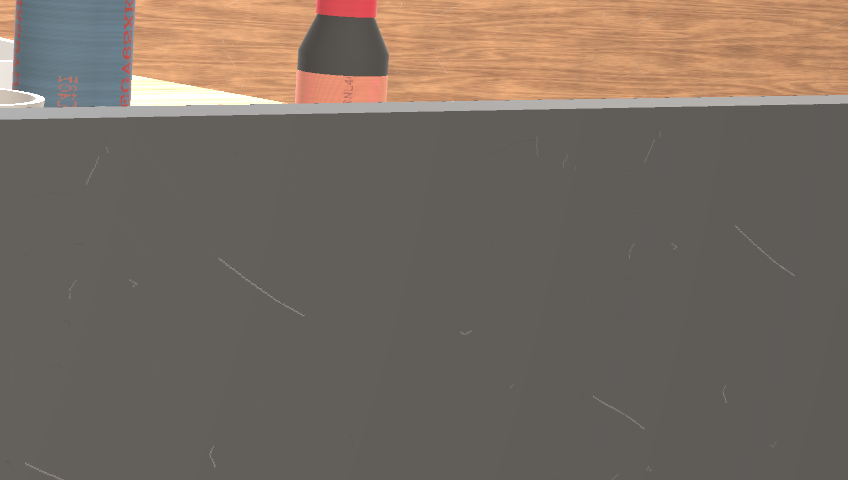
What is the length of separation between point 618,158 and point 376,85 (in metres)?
0.615

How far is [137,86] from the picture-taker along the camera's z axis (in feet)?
5.949

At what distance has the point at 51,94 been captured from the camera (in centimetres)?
118.0

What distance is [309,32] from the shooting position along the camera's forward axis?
1.305m

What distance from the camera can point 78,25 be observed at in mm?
1176

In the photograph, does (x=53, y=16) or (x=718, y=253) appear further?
(x=53, y=16)

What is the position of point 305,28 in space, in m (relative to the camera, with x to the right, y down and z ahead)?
(-0.183, -0.327, 4.145)

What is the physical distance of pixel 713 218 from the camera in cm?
72.0

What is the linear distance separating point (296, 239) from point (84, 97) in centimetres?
57.2

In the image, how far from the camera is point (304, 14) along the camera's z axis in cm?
414.1

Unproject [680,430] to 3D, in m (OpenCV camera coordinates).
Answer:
(0.069, 0.051, 0.724)

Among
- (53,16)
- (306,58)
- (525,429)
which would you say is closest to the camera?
(525,429)

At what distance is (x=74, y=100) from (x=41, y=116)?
1.990 ft

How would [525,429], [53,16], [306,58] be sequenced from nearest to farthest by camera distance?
[525,429], [53,16], [306,58]

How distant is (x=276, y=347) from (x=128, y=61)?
1.930ft

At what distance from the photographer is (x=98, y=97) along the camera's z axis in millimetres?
1185

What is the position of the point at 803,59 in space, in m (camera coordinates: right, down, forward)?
(0.634, -0.302, 4.477)

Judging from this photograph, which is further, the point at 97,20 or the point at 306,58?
the point at 306,58

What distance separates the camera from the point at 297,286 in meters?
0.628

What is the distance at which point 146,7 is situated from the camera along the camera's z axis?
4047 millimetres

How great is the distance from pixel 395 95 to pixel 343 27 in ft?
9.600

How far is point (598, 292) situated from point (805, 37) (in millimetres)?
3839

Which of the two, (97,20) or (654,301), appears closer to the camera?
(654,301)
